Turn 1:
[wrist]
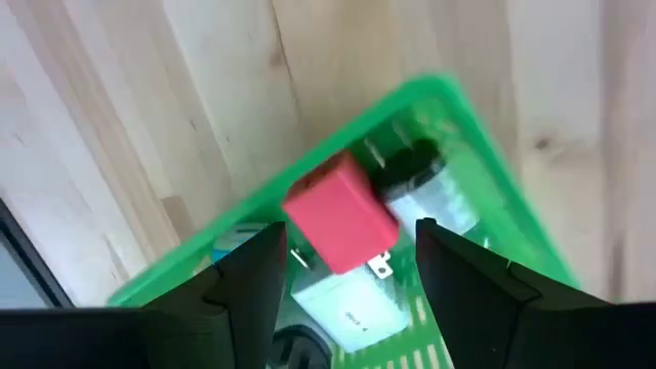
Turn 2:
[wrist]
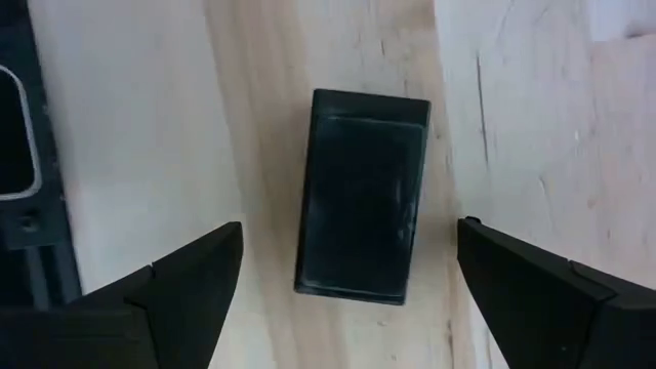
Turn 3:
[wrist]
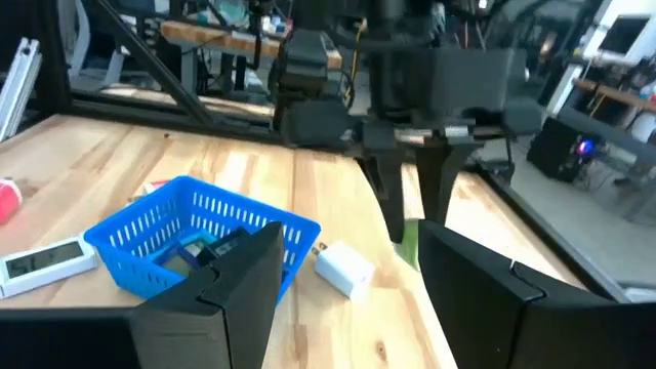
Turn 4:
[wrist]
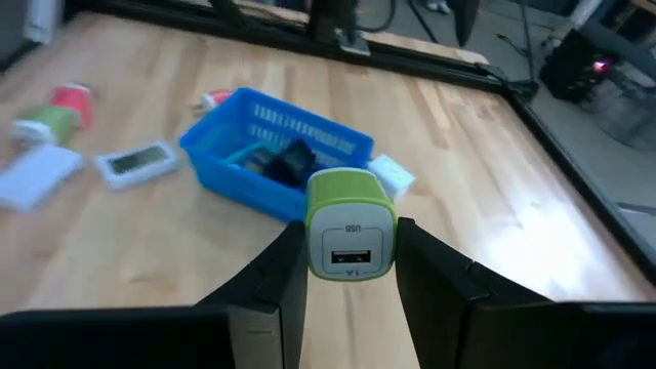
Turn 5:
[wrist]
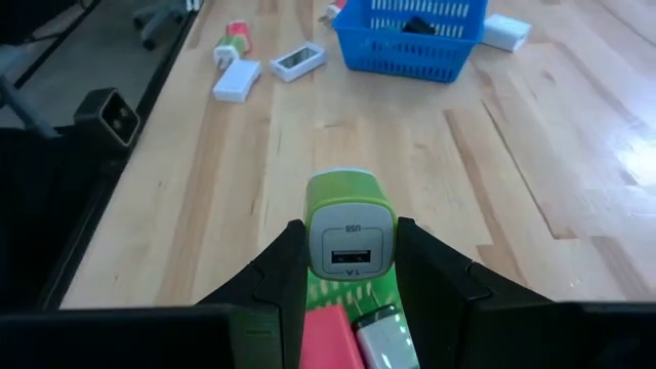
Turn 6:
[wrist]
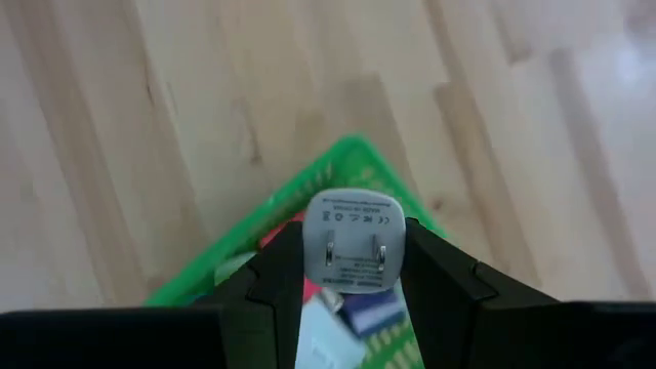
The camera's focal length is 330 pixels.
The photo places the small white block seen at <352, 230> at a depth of ten centimetres.
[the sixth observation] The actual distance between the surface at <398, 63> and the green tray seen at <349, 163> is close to nine centimetres.
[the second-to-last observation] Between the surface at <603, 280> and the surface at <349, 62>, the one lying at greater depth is the surface at <349, 62>.
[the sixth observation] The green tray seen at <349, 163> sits seventeen centimetres from the camera.
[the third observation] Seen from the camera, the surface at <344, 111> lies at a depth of twenty-two centimetres.
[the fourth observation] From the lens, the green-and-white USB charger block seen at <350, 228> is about ten centimetres away.
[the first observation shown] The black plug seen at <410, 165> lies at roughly thirteen centimetres from the camera.
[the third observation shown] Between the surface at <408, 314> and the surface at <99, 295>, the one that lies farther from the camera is the surface at <408, 314>.
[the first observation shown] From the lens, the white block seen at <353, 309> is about fifteen centimetres away.
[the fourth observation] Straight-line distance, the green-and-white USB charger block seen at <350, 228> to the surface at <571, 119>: three hundred twenty-eight centimetres.
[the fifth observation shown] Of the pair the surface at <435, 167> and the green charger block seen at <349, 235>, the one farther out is the surface at <435, 167>.
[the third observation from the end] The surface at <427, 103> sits fifty-five centimetres from the camera.
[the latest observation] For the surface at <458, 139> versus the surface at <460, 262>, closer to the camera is the surface at <460, 262>.
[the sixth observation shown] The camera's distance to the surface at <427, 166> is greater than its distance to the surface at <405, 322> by three centimetres.
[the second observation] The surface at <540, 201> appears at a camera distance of eleven centimetres.
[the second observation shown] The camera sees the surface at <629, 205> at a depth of ten centimetres.
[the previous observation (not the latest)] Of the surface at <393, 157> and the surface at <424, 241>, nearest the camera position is the surface at <424, 241>.
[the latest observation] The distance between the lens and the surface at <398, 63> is twenty-two centimetres.
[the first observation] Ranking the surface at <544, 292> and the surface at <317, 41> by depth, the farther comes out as the surface at <317, 41>.
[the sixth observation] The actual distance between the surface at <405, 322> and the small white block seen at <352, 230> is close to eleven centimetres.
